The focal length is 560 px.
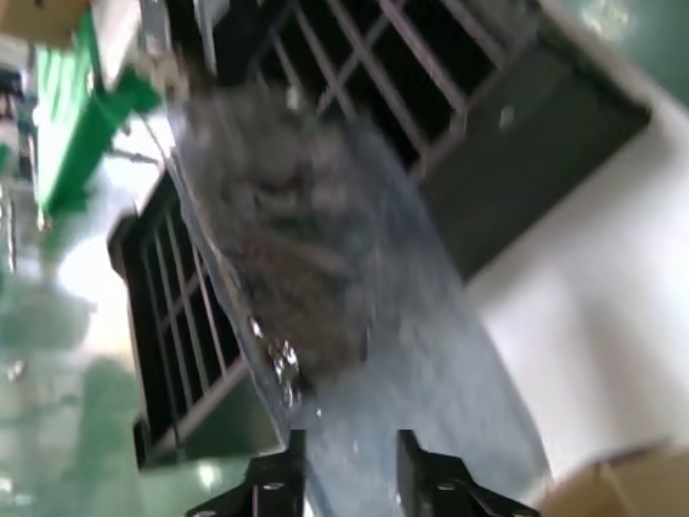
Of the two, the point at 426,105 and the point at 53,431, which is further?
the point at 53,431

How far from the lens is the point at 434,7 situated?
0.426 meters

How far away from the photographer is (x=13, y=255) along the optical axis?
543.1 centimetres

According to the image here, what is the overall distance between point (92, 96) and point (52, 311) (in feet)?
10.393

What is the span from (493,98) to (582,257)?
0.170 metres

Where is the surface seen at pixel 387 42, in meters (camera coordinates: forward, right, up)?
(0.457, 0.035, 0.178)

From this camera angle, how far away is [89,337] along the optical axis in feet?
11.628

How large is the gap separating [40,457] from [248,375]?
4.223m

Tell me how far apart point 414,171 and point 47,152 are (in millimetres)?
1885

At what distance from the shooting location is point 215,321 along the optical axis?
1.934ft

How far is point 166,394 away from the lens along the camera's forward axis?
642 millimetres

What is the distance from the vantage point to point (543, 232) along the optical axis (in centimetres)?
46.0

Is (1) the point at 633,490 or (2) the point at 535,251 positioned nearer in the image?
(1) the point at 633,490

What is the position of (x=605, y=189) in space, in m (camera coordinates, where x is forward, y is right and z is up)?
(0.428, 0.198, 0.052)

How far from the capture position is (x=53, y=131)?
6.183ft

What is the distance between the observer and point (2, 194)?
17.398 ft

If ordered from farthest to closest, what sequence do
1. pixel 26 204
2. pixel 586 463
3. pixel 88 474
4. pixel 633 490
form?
1. pixel 26 204
2. pixel 88 474
3. pixel 586 463
4. pixel 633 490
